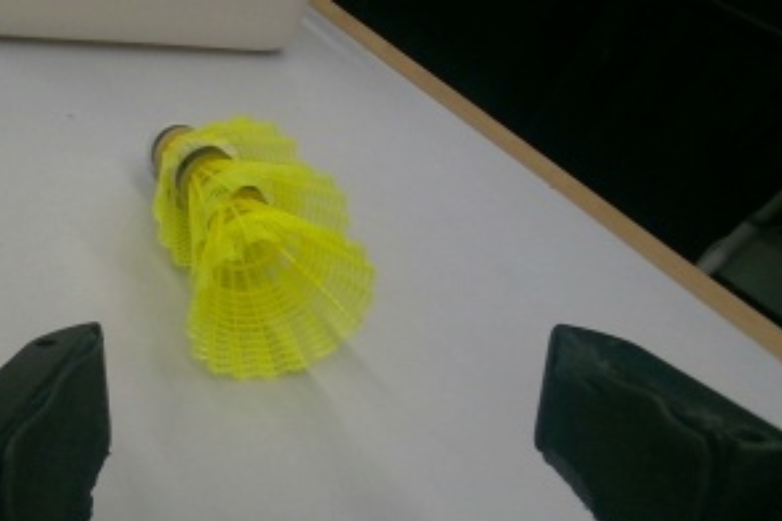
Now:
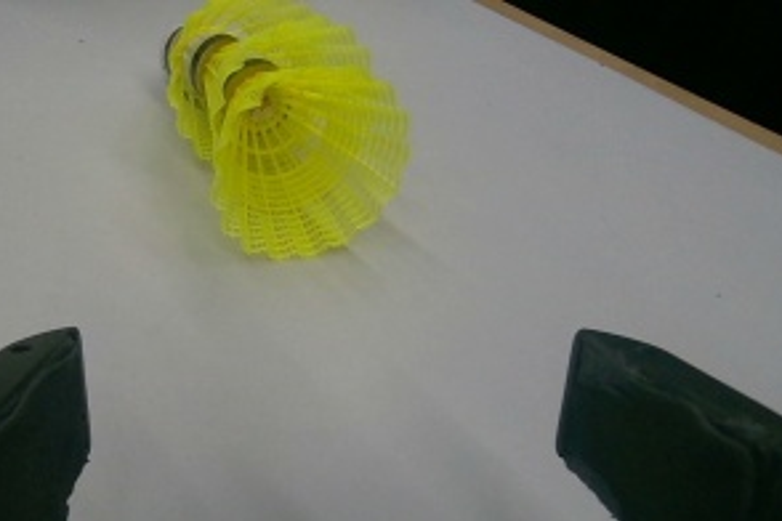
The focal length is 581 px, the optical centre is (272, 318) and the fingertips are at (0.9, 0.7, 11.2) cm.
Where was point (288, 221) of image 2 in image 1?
[254, 340]
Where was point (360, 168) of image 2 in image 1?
[325, 300]
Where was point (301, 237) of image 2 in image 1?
[265, 357]
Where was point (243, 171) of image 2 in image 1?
[218, 294]
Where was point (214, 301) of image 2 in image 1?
[177, 421]
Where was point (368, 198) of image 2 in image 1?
[330, 328]
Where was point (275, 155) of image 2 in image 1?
[248, 272]
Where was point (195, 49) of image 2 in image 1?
[184, 156]
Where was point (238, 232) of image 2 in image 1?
[206, 355]
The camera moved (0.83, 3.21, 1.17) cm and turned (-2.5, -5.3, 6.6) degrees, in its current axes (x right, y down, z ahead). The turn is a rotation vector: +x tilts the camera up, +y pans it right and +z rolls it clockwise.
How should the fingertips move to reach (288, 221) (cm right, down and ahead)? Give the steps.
In image 1: (254, 340)
Lens distortion: small
Corrected for the turn = (254, 340) rotated by (2.5, 5.3, -6.6) degrees = (309, 314)
Parallax in y = 314 − 221 = 93 px
Pixels from centre = 314 − 318 = -4 px
Depth = (focal length × move down − pixels from centre × move ahead) / parallax = (581 × 3.21 − (-4) × 1.17) / 93 = (1865.01 − (-4.68)) / 93 = 1869.69 / 93 = 20.1 cm
Right of the camera = (x − centre x) × depth / focal length = (288 − 272) × 20.1 / 581 = 0.6 cm
Down from the camera = (y − centre y) × depth / focal length = (221 − 318) × 20.1 / 581 = -3.4 cm
From the fingertips = (right, down, depth) − fingertips = (0.6, -3.4, 20.1) − (0.9, 0.7, 11.2) = (-0.3, -4.1, 8.9) cm
Between the fingers? no
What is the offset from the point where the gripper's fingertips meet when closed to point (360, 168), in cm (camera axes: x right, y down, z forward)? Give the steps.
In image 1: (325, 300)
Lens distortion: small
Corrected for the turn = (325, 300) rotated by (2.5, 5.3, -6.6) degrees = (376, 265)
Parallax in y = 265 − 168 = 97 px
Pixels from centre = 265 − 318 = -53 px
Depth = (focal length × move down − pixels from centre × move ahead) / parallax = (581 × 3.21 − (-53) × 1.17) / 97 = (1865.01 − (-62.01)) / 97 = 1927.02 / 97 = 19.9 cm
Right of the camera = (x − centre x) × depth / focal length = (360 − 272) × 19.9 / 581 = 3.0 cm
Down from the camera = (y − centre y) × depth / focal length = (168 − 318) × 19.9 / 581 = -5.1 cm
From the fingertips = (right, down, depth) − fingertips = (3.0, -5.1, 19.9) − (0.9, 0.7, 11.2) = (2.1, -5.8, 8.7) cm
Between the fingers? no
